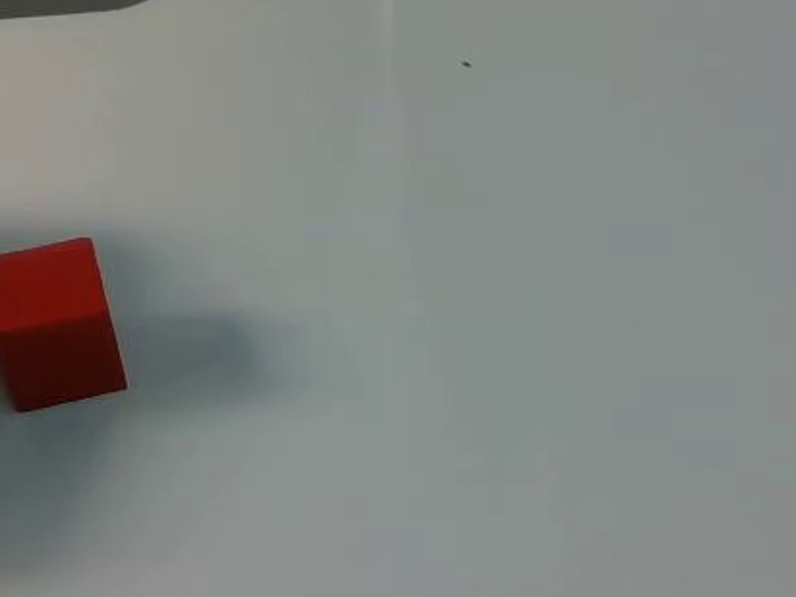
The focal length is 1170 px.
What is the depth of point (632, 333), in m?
0.524
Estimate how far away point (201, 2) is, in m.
0.741
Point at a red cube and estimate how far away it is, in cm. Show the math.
Position in the image: (45, 304)
Opposite edges: (33, 250), (67, 400)
Span in pixels = √((67 − 33)² + (400 − 250)²) = 154 px
Actual span ≈ 6.6 cm
Depth = focal length × actual span ÷ span in pixels = 1170 × 6.6 ÷ 154 = 50.1 cm
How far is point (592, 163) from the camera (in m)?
0.610
